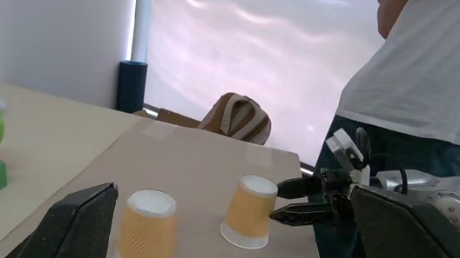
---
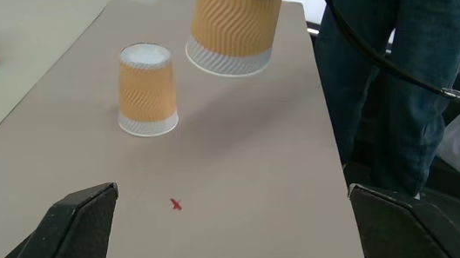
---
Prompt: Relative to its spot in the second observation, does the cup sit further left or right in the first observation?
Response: right

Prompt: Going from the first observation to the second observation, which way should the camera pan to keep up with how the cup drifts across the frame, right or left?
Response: left

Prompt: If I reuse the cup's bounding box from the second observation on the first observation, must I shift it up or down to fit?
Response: down

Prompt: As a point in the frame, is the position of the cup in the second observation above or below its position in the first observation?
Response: above

